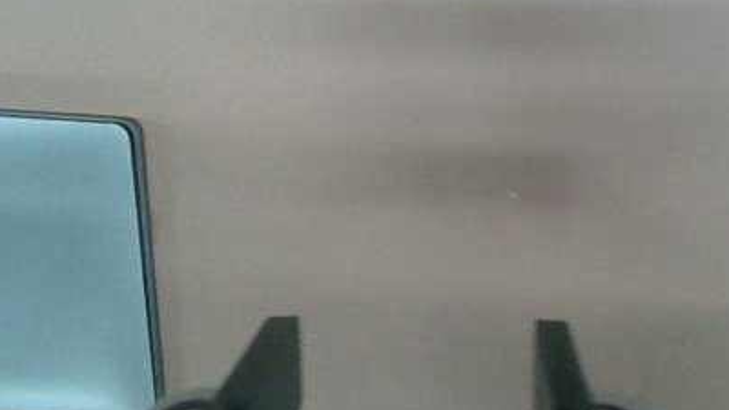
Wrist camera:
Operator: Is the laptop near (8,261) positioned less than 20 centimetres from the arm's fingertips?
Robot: No.
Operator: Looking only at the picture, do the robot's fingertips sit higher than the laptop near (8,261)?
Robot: No.
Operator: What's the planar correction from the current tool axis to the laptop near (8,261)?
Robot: Left: 27.9 centimetres, down: 7.4 centimetres.
